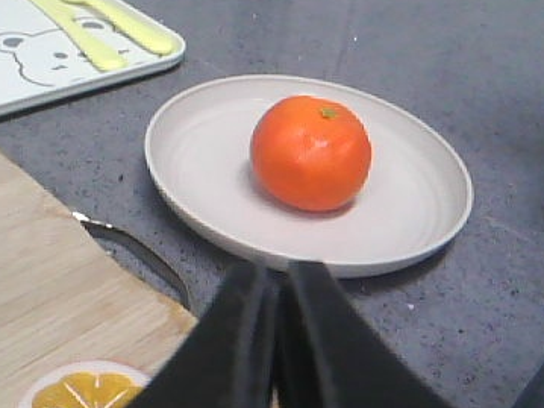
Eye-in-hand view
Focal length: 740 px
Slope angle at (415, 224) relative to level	16°
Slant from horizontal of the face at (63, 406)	4°
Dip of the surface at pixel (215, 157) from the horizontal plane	9°
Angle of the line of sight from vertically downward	54°
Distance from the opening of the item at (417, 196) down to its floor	1.0 inches
